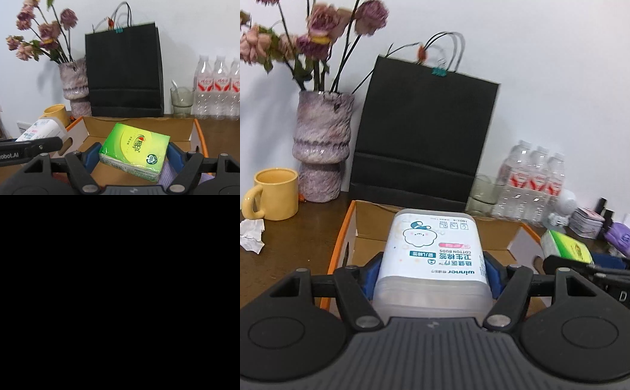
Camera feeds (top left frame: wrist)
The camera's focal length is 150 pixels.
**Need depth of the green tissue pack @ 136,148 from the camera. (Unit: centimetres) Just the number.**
12.7

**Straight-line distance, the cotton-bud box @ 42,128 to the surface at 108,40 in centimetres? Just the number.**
36.3

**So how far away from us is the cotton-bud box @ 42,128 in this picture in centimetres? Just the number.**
18.2

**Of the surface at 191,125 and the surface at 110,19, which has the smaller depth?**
surface at 191,125

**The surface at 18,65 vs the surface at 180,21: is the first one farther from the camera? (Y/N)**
Y

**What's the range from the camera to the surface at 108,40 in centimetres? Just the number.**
45.7

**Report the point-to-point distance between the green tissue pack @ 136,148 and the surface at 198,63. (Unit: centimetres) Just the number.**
45.5

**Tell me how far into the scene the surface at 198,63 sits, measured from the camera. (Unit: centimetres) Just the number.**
46.1

